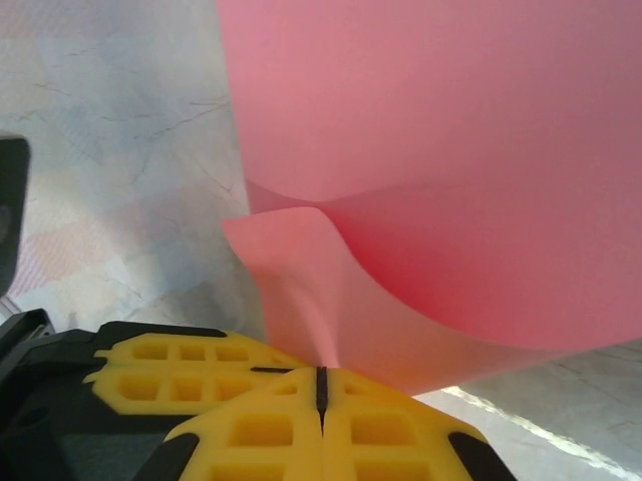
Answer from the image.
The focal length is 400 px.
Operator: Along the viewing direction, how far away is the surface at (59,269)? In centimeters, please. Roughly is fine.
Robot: approx. 27 cm
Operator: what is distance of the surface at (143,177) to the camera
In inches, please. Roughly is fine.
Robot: approx. 6 in
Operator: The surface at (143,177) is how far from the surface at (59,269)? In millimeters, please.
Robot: approx. 175 mm
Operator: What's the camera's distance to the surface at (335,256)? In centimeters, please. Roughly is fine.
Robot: approx. 10 cm
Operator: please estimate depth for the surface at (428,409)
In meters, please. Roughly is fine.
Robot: approx. 0.07 m
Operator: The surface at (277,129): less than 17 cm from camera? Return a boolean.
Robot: true
